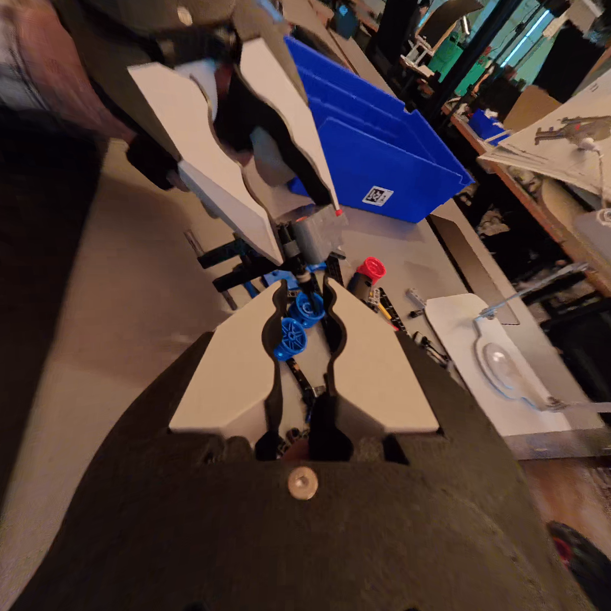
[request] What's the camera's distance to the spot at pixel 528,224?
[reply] 148.3 centimeters.
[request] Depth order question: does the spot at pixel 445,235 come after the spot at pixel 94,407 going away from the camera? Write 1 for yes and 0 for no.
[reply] 1
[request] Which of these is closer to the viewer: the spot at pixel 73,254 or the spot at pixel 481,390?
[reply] The spot at pixel 73,254.
